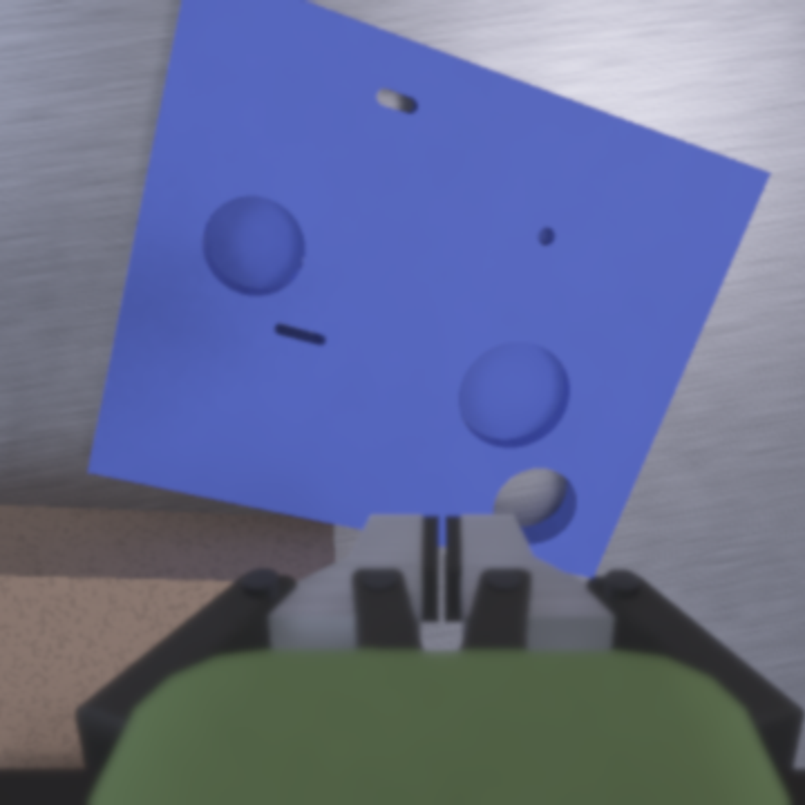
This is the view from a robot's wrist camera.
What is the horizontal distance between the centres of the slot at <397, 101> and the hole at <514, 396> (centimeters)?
10.3cm

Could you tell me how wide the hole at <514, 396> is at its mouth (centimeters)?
3.9cm

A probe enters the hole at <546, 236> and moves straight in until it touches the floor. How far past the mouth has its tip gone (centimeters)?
0.5cm

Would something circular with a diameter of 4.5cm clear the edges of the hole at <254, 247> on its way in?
no

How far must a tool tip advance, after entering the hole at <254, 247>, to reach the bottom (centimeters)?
1.1cm

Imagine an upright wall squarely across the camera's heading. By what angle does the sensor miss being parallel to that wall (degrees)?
68 deg

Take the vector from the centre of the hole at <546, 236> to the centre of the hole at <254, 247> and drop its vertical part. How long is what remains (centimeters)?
9.2cm

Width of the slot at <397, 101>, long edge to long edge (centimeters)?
0.5cm

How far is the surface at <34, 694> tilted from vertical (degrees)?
90 deg

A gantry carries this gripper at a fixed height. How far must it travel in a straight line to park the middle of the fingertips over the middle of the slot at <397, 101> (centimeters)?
6.1cm

